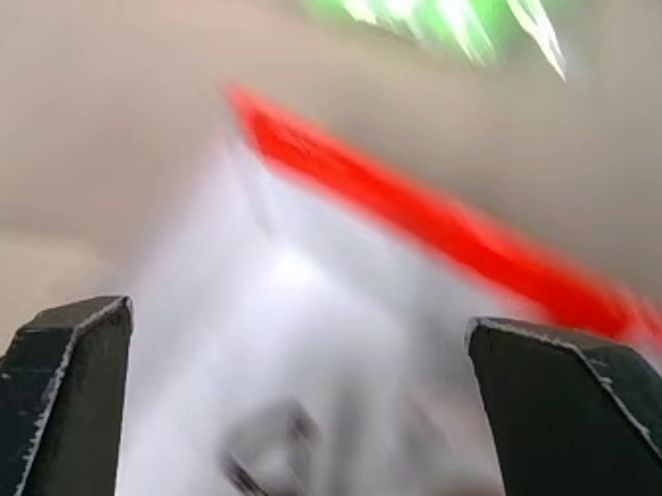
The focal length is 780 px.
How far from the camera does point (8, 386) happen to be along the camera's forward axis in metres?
0.068

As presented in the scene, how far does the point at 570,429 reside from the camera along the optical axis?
82 millimetres

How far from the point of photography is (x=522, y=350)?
0.311 feet

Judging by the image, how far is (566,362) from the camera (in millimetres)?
84

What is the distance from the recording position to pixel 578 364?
0.082 metres
